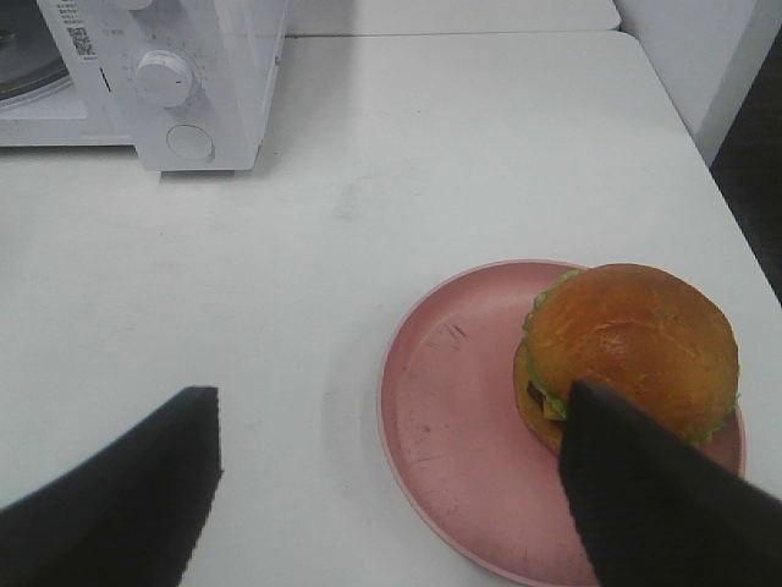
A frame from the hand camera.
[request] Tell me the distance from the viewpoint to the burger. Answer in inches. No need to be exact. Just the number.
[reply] 12
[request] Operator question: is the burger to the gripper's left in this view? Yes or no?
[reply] no
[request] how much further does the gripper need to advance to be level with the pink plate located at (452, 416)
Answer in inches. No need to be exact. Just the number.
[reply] 9
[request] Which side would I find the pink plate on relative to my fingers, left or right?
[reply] right
